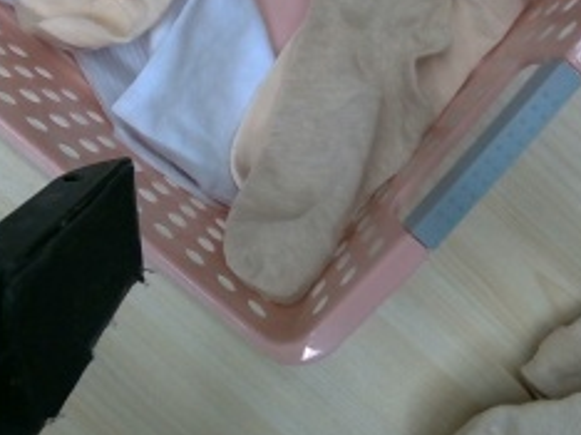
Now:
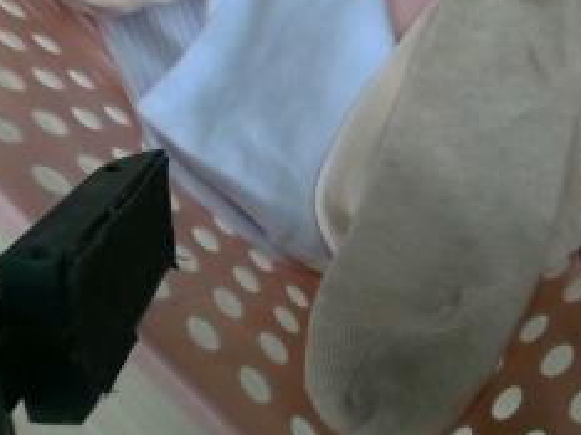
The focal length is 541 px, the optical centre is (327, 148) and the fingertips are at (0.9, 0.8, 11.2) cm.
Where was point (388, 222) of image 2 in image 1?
[273, 168]
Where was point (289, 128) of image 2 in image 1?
[209, 116]
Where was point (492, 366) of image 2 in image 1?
[333, 240]
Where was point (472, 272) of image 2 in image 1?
[321, 192]
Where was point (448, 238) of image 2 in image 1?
[308, 174]
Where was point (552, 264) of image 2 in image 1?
[376, 187]
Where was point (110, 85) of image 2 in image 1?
[86, 96]
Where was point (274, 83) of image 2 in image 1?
[197, 89]
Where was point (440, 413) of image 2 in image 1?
[302, 266]
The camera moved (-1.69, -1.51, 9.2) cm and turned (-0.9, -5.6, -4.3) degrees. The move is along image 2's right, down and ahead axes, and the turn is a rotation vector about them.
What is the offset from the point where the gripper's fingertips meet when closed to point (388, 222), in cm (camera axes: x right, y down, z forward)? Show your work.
In image 1: (273, 168)
Lens distortion: small
Without the rotation = (273, 168) rotated by (0.9, 5.6, 4.3) degrees = (325, 157)
Shift in y = 157 - 222 = -65 px
Pixels from centre = 157 - 148 = 9 px
Depth = (focal length × move down - pixels from centre × move ahead) / shift = (541 × (-1.51) - 9 × 9.2) / (-65) = (-816.91 - 82.8) / (-65) = -899.71 / (-65) = 13.8 cm
Right of the camera = (x - centre x) × depth / focal length = (388 - 327) × 13.8 / 541 = 1.6 cm
Down from the camera = (y - centre y) × depth / focal length = (222 - 148) × 13.8 / 541 = 1.9 cm
From the fingertips = (right, down, depth) - fingertips = (1.6, 1.9, 13.8) - (0.9, 0.8, 11.2) = (0.7, 1.1, 2.6) cm
Is that point where the fingertips would close? no
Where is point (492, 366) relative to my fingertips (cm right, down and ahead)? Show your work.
In image 1: (333, 240)
Lens distortion: small
Without the rotation = (333, 240) rotated by (0.9, 5.6, 4.3) degrees = (379, 234)
Shift in y = 234 - 366 = -132 px
Pixels from centre = 234 - 148 = 86 px
Depth = (focal length × move down - pixels from centre × move ahead) / shift = (541 × (-1.51) - 86 × 9.2) / (-132) = (-816.91 - 791.2) / (-132) = -1608.11 / (-132) = 12.2 cm
Right of the camera = (x - centre x) × depth / focal length = (492 - 327) × 12.2 / 541 = 3.7 cm
Down from the camera = (y - centre y) × depth / focal length = (366 - 148) × 12.2 / 541 = 4.9 cm
From the fingertips = (right, down, depth) - fingertips = (3.7, 4.9, 12.2) - (0.9, 0.8, 11.2) = (2.8, 4.1, 1.0) cm
Is that point where the fingertips would close? no
